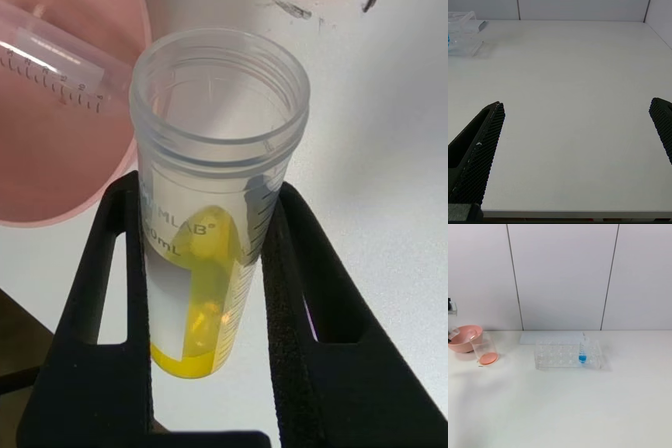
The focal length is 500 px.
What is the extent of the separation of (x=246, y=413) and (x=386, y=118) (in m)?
0.192

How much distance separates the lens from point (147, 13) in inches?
7.02

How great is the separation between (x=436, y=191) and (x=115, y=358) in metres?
0.204

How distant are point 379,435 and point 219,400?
26.5 cm

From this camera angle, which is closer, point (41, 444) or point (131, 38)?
point (41, 444)

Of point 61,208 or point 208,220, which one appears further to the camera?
point 61,208

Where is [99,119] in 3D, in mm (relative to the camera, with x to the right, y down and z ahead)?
(-67, -56, 260)

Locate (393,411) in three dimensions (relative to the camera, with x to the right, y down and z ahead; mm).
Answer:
(23, 25, 72)

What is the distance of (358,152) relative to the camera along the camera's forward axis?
24.8 centimetres

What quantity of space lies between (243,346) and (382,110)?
0.501 feet

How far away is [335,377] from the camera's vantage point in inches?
2.99

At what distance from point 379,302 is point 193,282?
0.173 meters

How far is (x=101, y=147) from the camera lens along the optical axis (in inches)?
10.33

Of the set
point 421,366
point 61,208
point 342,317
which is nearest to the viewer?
point 342,317

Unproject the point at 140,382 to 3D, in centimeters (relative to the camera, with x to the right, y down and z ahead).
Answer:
(-1.3, 2.4, 7.4)

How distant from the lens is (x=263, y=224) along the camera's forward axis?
0.112 meters

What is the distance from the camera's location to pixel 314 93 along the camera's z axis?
24.4 cm

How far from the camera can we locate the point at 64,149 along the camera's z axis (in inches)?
10.56

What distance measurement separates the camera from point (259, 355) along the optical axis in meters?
0.300

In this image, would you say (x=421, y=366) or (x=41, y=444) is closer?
(x=41, y=444)

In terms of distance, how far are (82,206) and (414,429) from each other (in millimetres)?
170

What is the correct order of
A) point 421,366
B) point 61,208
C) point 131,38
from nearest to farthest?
point 61,208 < point 131,38 < point 421,366

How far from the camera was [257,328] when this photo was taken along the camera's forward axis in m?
0.295
